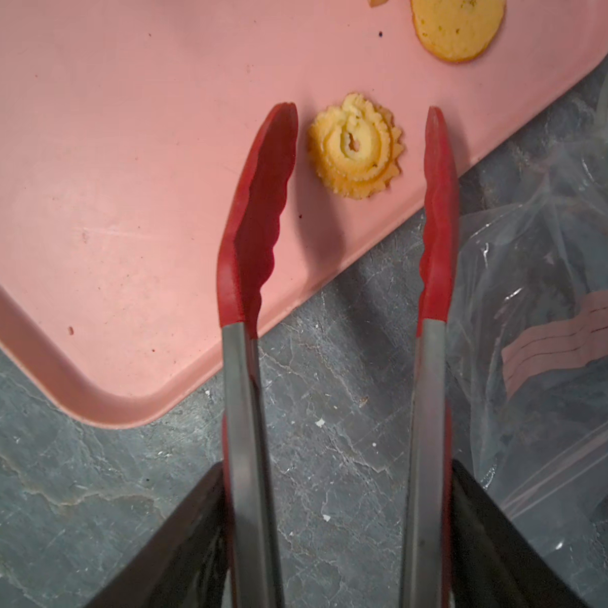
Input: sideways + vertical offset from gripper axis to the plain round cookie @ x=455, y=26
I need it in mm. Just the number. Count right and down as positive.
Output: (49, -119)
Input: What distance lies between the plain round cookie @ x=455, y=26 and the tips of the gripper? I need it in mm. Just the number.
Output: 174
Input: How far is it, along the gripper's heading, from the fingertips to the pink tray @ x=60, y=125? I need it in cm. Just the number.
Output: 9.3
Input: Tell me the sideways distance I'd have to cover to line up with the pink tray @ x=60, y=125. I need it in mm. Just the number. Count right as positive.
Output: -118
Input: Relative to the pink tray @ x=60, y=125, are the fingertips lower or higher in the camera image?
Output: lower
